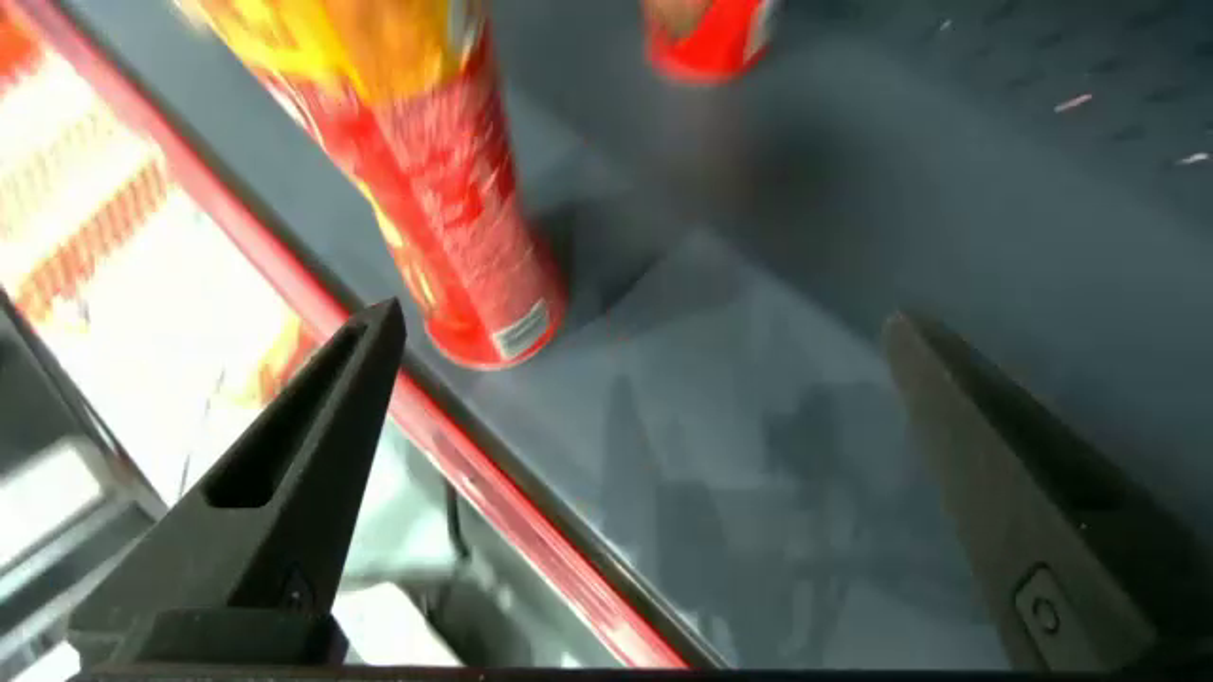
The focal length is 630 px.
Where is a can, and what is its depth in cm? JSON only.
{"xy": [709, 35], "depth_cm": 33.3}
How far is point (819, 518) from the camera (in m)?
0.262
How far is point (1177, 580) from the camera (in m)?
0.068
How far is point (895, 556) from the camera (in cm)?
25.3
